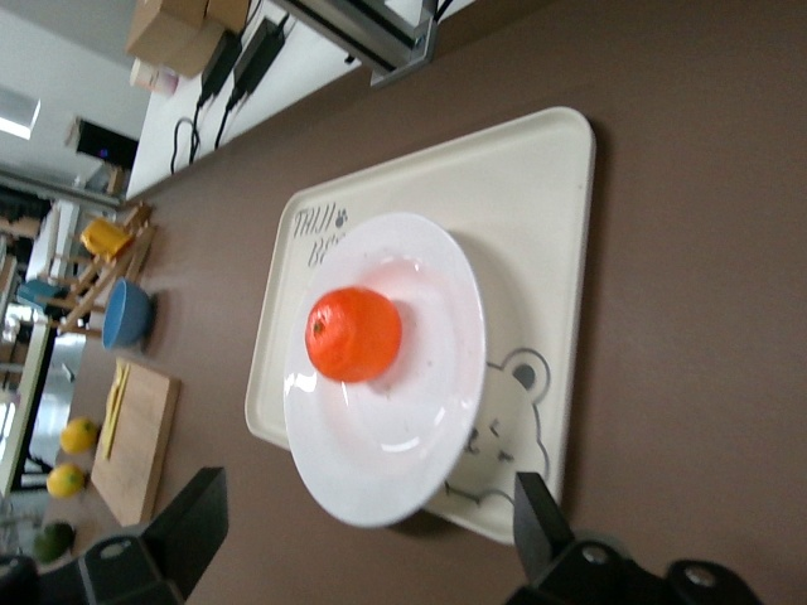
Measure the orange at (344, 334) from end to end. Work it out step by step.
Actual span ≈ 7.1 cm
Endpoints: (305, 334), (401, 334)
Apparent span = 401 − 305 = 96 px
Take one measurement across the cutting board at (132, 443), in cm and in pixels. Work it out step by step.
Actual span ≈ 24.2 cm
Endpoints: (116, 518), (149, 369)
Apparent span = √((149 − 116)² + (518 − 369)²) = 153 px
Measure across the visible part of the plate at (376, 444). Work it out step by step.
Actual span ≈ 22.4 cm
Endpoints: (384, 214), (384, 524)
Apparent span = 524 − 214 = 310 px
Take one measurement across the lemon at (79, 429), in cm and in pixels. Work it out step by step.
Actual span ≈ 6.8 cm
Endpoints: (79, 417), (79, 451)
Apparent span = 451 − 417 = 34 px
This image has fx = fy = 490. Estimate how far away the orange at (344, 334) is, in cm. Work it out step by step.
Distance from the camera = focal length × actual span / apparent span = 490 × 7.1 / 96 = 36.2 cm
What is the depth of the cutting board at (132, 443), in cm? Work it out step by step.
Distance from the camera = focal length × actual span / apparent span = 490 × 24.2 / 153 = 77.5 cm
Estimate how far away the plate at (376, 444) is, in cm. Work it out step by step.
Distance from the camera = focal length × actual span / apparent span = 490 × 22.4 / 310 = 35.4 cm
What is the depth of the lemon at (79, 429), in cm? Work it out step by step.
Distance from the camera = focal length × actual span / apparent span = 490 × 6.8 / 34 = 98.0 cm
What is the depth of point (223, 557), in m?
0.53
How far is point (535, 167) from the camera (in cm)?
32.5
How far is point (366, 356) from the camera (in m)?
0.35
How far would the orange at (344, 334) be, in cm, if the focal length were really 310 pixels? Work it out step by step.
Distance from the camera = focal length × actual span / apparent span = 310 × 7.1 / 96 = 22.9 cm
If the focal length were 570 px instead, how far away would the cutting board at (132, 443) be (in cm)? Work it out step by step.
Distance from the camera = focal length × actual span / apparent span = 570 × 24.2 / 153 = 90.2 cm
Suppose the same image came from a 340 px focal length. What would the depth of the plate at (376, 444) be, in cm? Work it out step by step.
Distance from the camera = focal length × actual span / apparent span = 340 × 22.4 / 310 = 24.6 cm
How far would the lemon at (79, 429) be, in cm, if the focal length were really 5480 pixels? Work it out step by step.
Distance from the camera = focal length × actual span / apparent span = 5480 × 6.8 / 34 = 1096.0 cm
